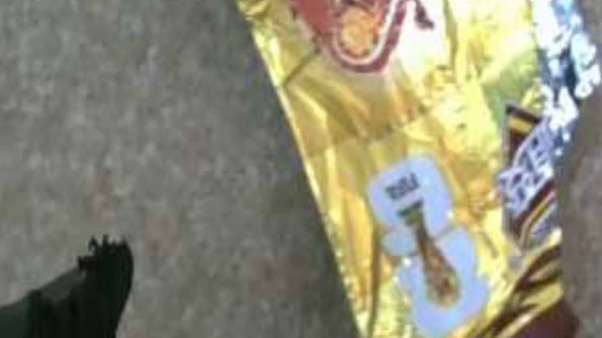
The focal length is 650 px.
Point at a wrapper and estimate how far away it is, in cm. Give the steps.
Location: (431, 56)
Endpoints: (290, 125), (580, 18)
Apparent size = √((580 − 290)² + (125 − 18)²) = 309 px
Actual size ≈ 6.9 cm
Distance from the camera = focal length × actual size / apparent size = 650 × 6.9 / 309 = 14.5 cm
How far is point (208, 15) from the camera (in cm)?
15.6
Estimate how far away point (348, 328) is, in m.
0.159
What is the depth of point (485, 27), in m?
0.148
